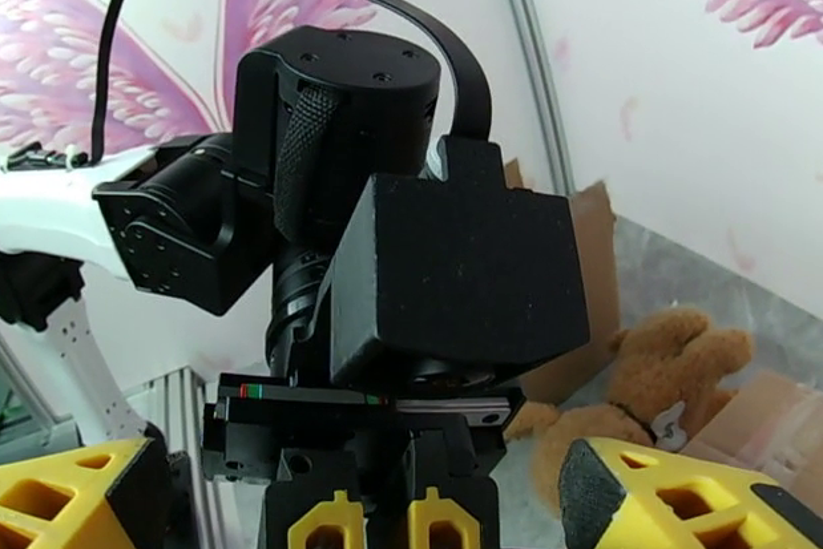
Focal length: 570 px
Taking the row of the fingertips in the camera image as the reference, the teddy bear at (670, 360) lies above it.
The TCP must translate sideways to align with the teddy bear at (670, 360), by 0.272 m to the right.
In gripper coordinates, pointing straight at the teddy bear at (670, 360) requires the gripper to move down.
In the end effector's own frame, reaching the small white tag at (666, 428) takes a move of 0.255 m to the right, 0.269 m down and 0.194 m forward.
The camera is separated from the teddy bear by 0.423 m.
